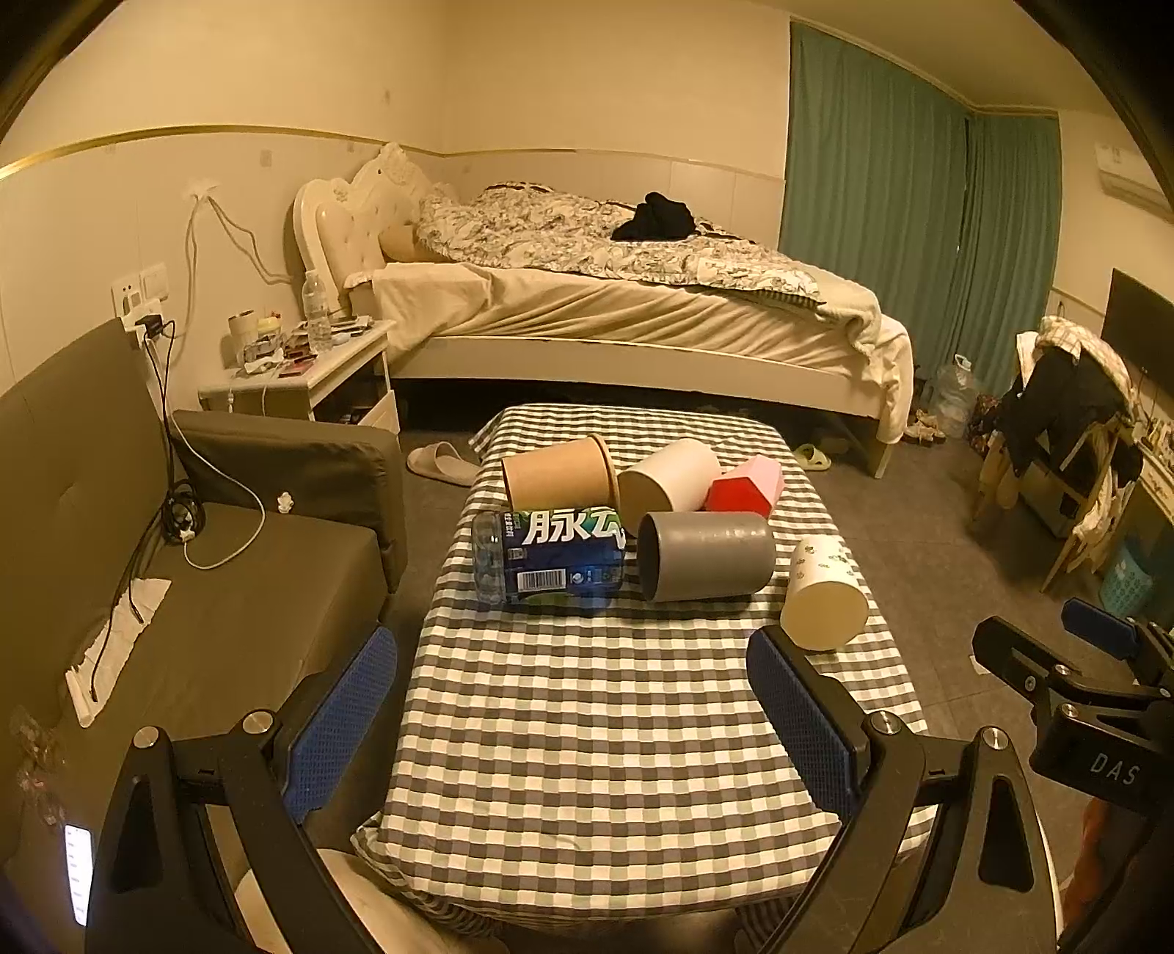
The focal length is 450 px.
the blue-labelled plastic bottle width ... 6.2 cm
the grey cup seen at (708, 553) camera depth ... 31.7 cm
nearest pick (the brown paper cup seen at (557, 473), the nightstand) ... the brown paper cup
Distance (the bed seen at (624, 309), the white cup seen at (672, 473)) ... 100.7 cm
